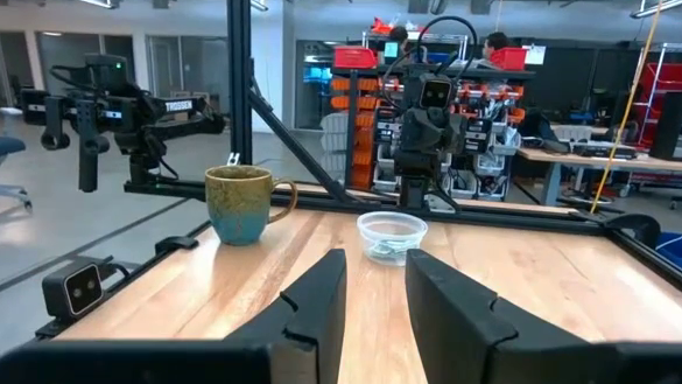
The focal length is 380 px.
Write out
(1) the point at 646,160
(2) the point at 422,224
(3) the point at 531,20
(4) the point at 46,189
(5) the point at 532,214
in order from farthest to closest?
(3) the point at 531,20 > (4) the point at 46,189 > (1) the point at 646,160 > (5) the point at 532,214 > (2) the point at 422,224

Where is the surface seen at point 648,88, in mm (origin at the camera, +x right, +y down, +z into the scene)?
(2932, -989, 3595)

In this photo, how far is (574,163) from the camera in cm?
200.6

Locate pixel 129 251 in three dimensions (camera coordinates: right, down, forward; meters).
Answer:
(-1.285, 0.362, 2.251)

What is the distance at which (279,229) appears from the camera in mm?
653

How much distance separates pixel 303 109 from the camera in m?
5.252

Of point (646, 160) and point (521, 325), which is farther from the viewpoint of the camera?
point (646, 160)

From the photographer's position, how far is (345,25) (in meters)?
4.949

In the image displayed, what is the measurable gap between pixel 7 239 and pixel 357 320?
2.865 m

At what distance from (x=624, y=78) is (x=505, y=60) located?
2.427 m

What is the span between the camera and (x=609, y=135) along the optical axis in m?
3.026

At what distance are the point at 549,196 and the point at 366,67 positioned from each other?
4.698ft

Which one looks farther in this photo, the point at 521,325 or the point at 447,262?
the point at 447,262

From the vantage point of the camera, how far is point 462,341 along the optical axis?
0.222 feet

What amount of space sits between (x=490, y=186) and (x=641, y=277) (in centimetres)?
167.7

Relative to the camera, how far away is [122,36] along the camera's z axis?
477.8cm

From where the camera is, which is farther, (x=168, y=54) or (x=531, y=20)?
(x=168, y=54)

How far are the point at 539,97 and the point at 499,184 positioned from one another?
205.9 centimetres

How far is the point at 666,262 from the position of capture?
0.560 m

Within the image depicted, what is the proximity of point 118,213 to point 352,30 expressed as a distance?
361.5 centimetres

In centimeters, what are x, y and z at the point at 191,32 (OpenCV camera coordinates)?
(-192.4, -205.3, 481.5)

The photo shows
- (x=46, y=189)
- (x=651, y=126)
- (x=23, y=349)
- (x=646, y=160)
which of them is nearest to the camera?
(x=23, y=349)

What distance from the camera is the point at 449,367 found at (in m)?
0.074
